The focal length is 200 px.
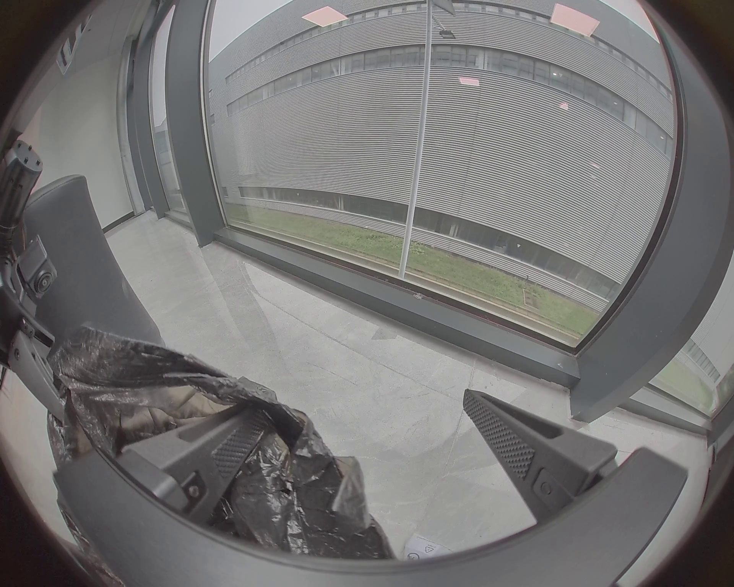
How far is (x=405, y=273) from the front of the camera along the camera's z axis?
496 mm

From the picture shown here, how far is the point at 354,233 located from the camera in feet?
1.660

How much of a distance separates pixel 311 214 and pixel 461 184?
40.7 cm

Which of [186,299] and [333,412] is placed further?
[186,299]

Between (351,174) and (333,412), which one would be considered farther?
(351,174)

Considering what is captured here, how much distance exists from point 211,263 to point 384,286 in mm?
666

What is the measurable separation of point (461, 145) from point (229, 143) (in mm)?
787

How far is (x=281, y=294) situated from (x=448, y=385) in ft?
1.539

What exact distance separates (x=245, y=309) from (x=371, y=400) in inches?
15.35

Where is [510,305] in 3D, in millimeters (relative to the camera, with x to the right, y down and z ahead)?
(329, 24, 391)

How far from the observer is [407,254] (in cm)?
46.3

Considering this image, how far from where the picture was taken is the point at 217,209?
72.1cm

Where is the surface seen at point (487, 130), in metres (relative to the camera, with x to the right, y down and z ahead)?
(0.206, -0.280, 0.242)

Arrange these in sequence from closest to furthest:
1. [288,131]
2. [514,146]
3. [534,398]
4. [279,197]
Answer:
1. [514,146]
2. [534,398]
3. [288,131]
4. [279,197]

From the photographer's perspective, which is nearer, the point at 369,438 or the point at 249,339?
the point at 369,438

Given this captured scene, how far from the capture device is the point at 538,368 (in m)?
0.331

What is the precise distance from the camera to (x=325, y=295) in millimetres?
528

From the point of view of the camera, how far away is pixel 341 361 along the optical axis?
38.4cm

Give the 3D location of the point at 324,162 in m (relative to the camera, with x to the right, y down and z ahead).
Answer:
(-0.106, -0.329, 0.429)

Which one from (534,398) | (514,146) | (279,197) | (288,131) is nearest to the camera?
(514,146)

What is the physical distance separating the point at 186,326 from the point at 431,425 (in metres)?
0.622

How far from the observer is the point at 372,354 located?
40.0 cm

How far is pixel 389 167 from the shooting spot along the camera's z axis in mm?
368
